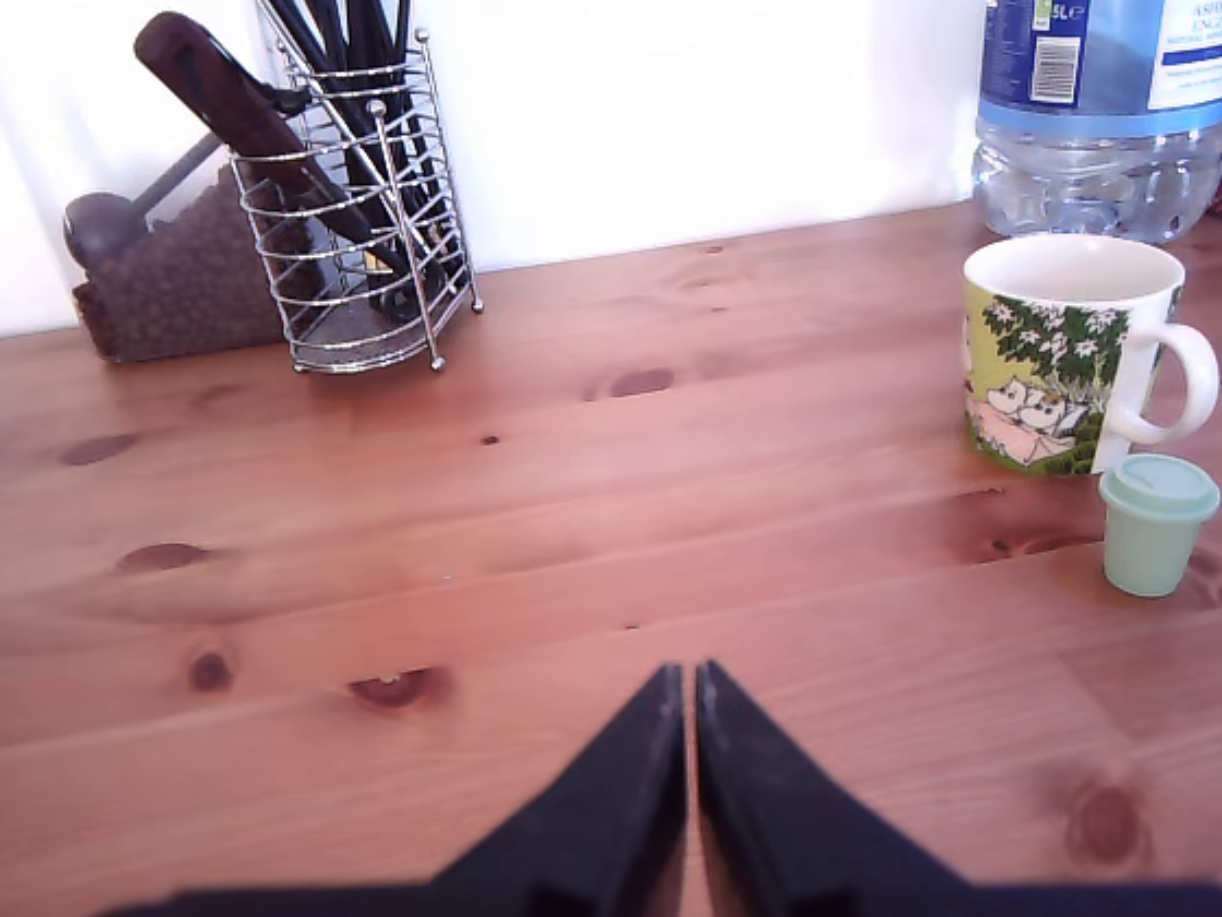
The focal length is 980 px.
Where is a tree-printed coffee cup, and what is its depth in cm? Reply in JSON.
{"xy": [1068, 313], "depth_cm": 37.7}
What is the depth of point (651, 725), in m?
0.107
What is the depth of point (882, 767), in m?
0.294
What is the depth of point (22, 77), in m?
0.594
